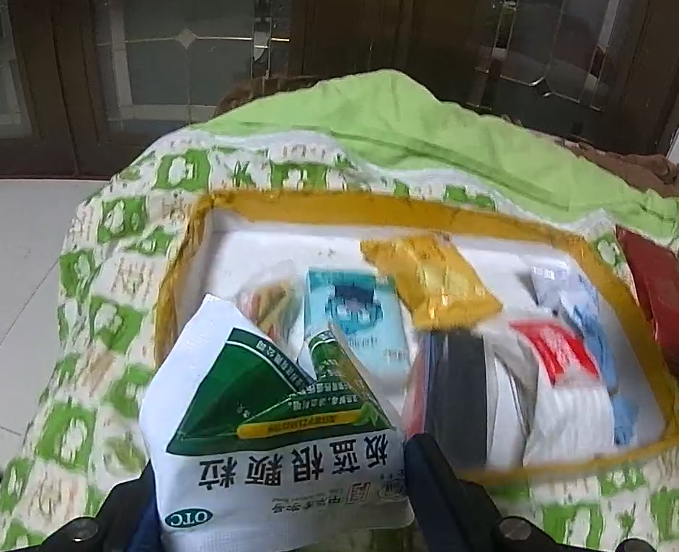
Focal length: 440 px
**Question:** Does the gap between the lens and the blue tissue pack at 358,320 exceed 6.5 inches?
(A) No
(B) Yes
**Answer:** B

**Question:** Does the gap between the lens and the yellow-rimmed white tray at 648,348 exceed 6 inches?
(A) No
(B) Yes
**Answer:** B

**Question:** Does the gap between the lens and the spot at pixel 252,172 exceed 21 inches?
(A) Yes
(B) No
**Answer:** B

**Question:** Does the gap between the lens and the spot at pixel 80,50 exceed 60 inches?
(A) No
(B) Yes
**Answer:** A

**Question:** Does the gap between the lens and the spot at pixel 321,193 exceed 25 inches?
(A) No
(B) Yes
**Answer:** A

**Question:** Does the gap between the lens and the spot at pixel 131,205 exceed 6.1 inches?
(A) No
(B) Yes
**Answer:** B

